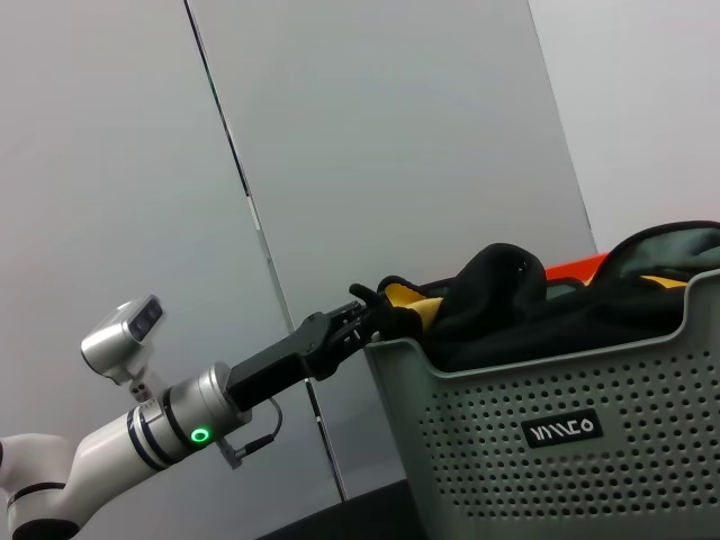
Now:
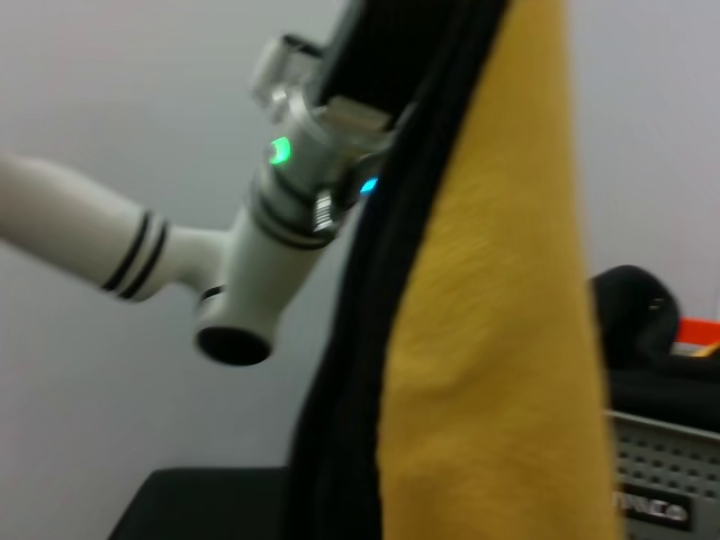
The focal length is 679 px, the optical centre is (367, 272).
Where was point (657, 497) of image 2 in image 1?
[569, 419]
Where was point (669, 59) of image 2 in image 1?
[474, 61]
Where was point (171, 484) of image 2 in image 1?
out of view
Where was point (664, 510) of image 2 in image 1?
[579, 426]
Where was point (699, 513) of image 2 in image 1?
[604, 418]
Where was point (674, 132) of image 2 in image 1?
[501, 117]
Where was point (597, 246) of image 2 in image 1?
[476, 232]
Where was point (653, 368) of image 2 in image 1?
[529, 318]
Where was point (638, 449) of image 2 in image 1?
[540, 386]
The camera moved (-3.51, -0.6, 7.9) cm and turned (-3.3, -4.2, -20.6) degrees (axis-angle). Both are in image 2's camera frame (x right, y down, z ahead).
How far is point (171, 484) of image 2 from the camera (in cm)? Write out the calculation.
In image 1: out of view, so can't triangulate
Depth by eye ≈ 63.9 cm
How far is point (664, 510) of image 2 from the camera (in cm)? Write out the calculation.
In image 1: (579, 426)
Lens distortion: small
Without the rotation = (579, 426) rotated by (3.3, 4.2, 20.6) degrees = (568, 463)
Shift in x = 568 - 664 = -96 px
Pixels from centre = 568 - 367 = 201 px
Depth = (focal length · move right - pixels from centre · move ahead) / shift = (679 · (-3.51) - 201 · 7.9) / (-96) = (-2383.29 - 1587.9) / (-96) = -3971.19 / (-96) = 41.4 cm
